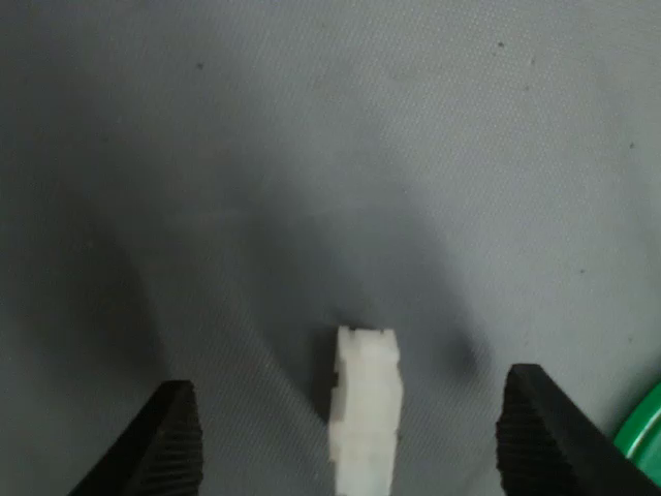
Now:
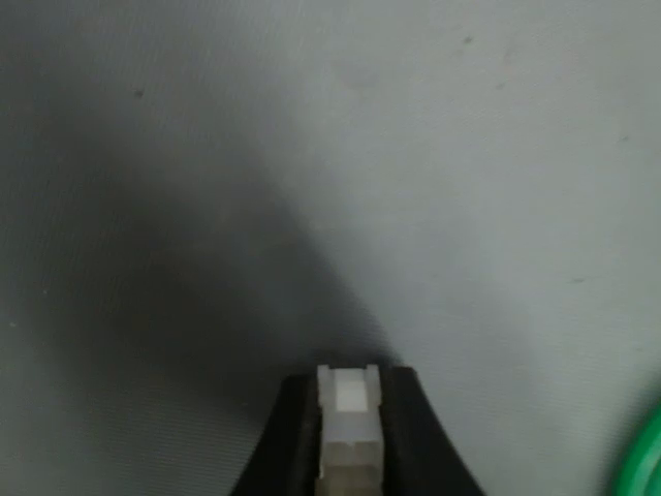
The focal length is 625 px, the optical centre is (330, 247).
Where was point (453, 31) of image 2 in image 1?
[486, 35]
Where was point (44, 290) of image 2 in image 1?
[87, 242]
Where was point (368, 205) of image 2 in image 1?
[394, 186]
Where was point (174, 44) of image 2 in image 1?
[232, 24]
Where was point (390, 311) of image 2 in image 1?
[405, 286]
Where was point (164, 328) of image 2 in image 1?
[195, 285]
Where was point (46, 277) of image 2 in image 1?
[90, 230]
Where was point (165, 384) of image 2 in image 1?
[191, 339]
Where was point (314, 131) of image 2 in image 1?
[352, 114]
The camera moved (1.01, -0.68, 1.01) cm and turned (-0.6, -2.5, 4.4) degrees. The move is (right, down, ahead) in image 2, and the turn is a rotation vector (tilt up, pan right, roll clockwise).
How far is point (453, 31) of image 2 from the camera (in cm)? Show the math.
Same point in image 1: (486, 35)
Lens distortion: small
Without the rotation = (486, 35) rotated by (0.6, 2.5, -4.4) degrees = (499, 13)
Parallax in x = 499 - 453 = 46 px
Pixels from centre = 499 - 330 = 169 px
Depth = (focal length · move right - pixels from centre · move ahead) / parallax = (625 · 1.01 - 169 · 1.01) / 46 = (631.25 - 170.69) / 46 = 460.56 / 46 = 10.0 cm
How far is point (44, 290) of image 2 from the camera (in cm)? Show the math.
Same point in image 1: (87, 242)
Lens distortion: small
Without the rotation = (87, 242) rotated by (0.6, 2.5, -4.4) degrees = (118, 253)
Parallax in x = 118 - 44 = 74 px
Pixels from centre = 118 - 330 = -212 px
Depth = (focal length · move right - pixels from centre · move ahead) / parallax = (625 · 1.01 - (-212) · 1.01) / 74 = (631.25 - (-214.12)) / 74 = 845.37 / 74 = 11.4 cm
